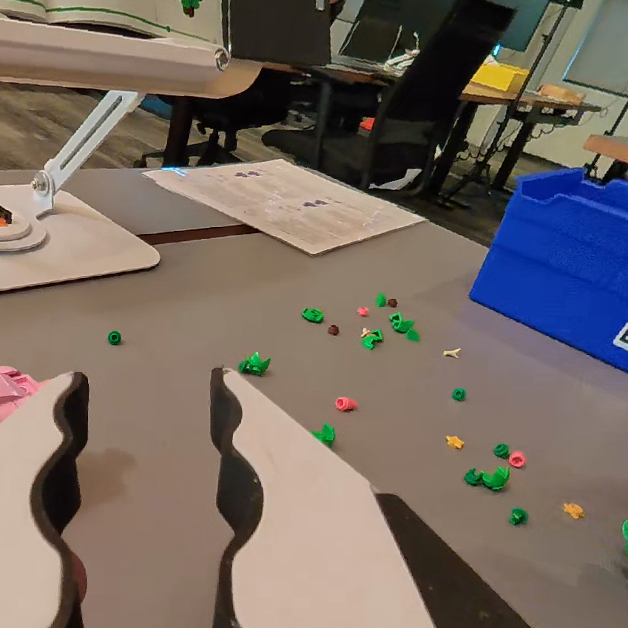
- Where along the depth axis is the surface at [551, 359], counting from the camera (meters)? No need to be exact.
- 0.53m
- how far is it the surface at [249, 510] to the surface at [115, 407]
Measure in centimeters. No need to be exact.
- 21cm
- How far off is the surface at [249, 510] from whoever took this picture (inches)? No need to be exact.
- 4in
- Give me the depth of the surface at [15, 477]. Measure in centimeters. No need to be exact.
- 8cm
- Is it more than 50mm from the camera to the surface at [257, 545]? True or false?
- True
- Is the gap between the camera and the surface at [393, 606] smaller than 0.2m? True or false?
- True
